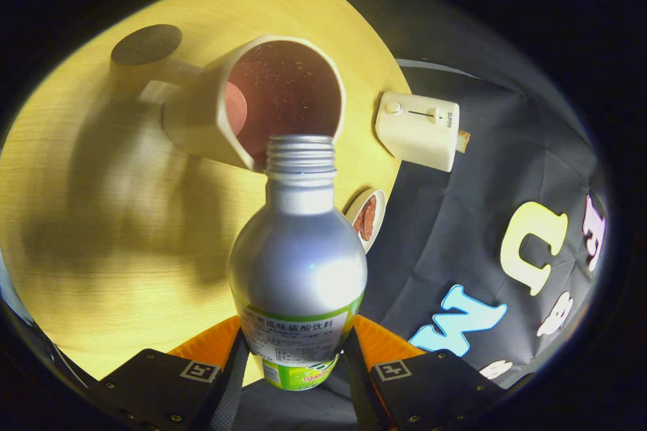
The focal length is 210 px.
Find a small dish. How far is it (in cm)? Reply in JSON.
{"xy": [359, 203], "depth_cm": 38.8}
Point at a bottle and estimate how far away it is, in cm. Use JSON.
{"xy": [298, 258], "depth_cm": 7.4}
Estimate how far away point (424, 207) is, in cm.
60.9
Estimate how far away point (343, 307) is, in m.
0.083
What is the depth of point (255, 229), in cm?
8.4
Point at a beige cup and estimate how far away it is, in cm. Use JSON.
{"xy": [287, 94], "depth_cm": 13.9}
